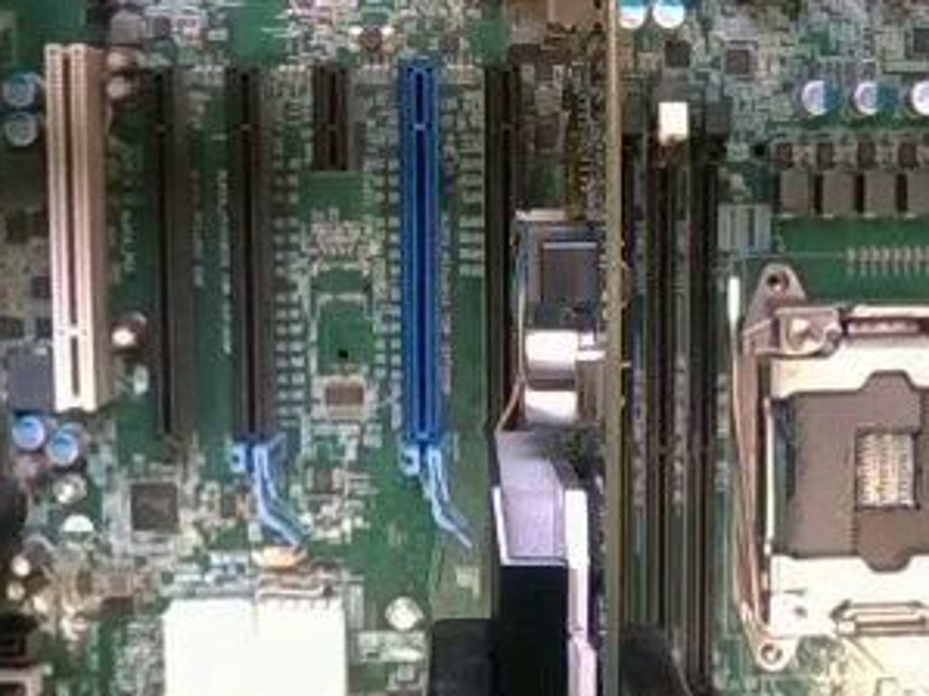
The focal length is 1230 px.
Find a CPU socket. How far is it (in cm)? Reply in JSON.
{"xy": [880, 473], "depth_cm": 30.3}
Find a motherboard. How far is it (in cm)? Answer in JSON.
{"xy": [309, 147], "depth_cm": 29.5}
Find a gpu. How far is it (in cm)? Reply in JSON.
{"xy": [539, 554], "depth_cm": 13.9}
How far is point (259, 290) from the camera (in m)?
0.297
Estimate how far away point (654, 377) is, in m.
0.298
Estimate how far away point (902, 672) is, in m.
0.309
